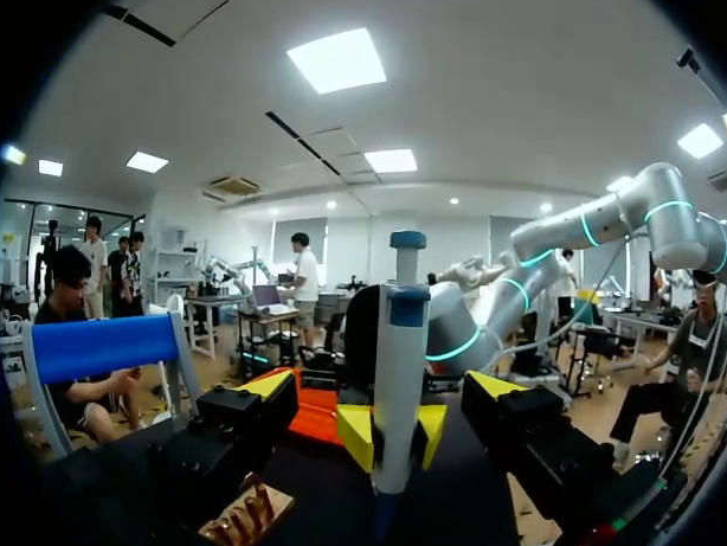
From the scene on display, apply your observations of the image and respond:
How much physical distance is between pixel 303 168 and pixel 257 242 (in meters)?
3.346

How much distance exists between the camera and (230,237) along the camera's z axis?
5158 millimetres

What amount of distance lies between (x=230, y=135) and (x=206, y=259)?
10.228 ft

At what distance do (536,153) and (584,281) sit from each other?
143.69 inches

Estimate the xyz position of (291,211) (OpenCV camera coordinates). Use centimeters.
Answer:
(-156.9, -134.7, 523.7)

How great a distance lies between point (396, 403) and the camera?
10.9 centimetres

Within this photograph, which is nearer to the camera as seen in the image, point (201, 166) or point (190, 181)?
point (201, 166)

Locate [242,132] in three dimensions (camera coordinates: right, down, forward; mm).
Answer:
(-1339, -1539, 2198)

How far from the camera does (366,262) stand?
5472mm

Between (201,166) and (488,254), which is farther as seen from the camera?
(488,254)

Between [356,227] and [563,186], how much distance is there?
4243 millimetres

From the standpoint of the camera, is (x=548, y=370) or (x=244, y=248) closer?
(x=548, y=370)

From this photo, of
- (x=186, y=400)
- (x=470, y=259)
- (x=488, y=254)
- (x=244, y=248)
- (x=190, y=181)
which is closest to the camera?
(x=186, y=400)

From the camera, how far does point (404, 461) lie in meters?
0.106

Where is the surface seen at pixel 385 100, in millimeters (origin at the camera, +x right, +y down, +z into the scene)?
(169, -1533, 1838)

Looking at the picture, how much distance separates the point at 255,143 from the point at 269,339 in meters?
2.320

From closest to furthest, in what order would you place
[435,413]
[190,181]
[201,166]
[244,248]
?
1. [435,413]
2. [201,166]
3. [190,181]
4. [244,248]

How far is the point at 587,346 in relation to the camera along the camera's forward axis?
166.5cm

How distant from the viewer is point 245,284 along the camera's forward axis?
2.740 meters

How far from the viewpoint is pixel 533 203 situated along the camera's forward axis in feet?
11.853

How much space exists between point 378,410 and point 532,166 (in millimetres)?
3667

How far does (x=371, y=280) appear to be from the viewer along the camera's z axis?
213.88 inches

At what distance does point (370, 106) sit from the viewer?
1938 mm
